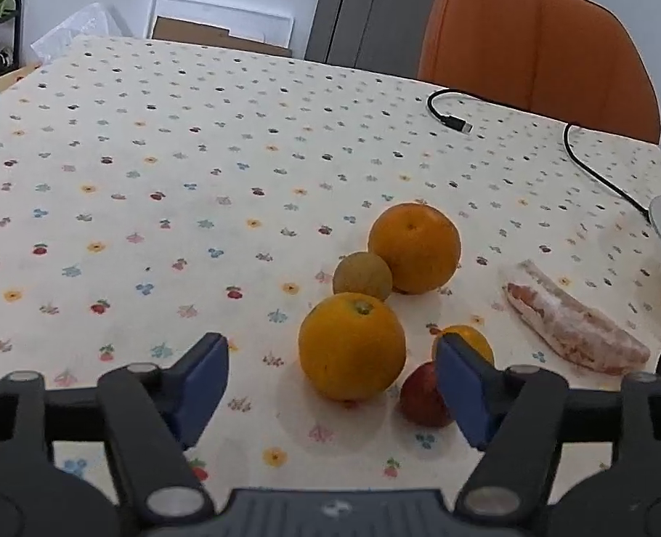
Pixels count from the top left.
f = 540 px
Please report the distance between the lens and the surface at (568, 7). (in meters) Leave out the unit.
0.703
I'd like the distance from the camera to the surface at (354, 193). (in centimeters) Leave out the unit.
31.7
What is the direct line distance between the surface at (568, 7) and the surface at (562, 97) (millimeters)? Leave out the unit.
144
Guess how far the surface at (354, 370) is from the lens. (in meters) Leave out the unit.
0.178
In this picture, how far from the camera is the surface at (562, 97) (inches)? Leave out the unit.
29.1
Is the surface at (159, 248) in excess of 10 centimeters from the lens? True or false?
true
